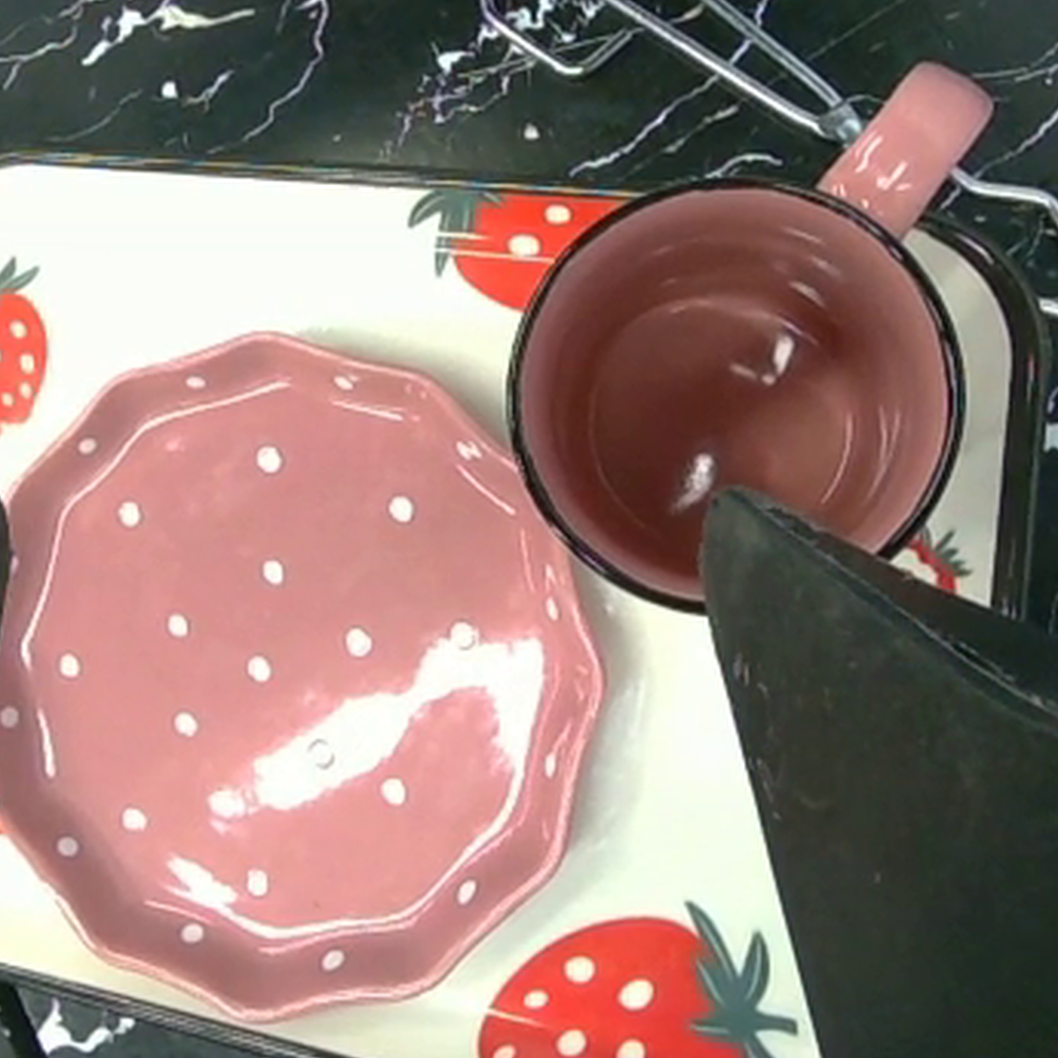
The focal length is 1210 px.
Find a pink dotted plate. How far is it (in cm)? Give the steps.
Position in the image: (302, 682)
Edges: (253, 1020), (336, 357)
Apparent size = √((336 - 253)² + (1020 - 357)²) = 668 px
True size ≈ 19.2 cm
Distance from the camera = focal length · true size / apparent size = 1210 · 19.2 / 668 = 34.8 cm
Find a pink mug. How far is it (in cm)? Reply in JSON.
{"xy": [737, 329], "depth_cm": 34.3}
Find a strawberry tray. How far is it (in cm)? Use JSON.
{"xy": [111, 268], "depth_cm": 40.5}
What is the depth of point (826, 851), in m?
0.11
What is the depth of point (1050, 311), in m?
0.33
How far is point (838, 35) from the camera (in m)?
0.36
